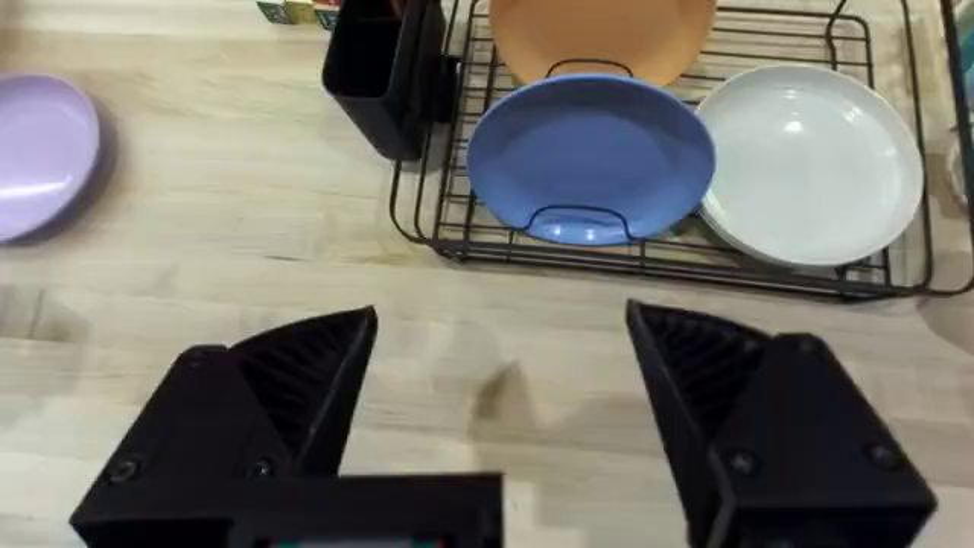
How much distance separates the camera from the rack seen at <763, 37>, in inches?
21.1 in
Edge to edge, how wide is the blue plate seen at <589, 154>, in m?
0.172 m
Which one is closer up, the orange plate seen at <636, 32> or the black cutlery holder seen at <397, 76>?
The black cutlery holder
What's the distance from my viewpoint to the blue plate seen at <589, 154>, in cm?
41.1 cm
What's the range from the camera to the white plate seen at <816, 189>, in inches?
17.9 in
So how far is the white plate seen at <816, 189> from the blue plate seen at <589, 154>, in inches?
7.8 in
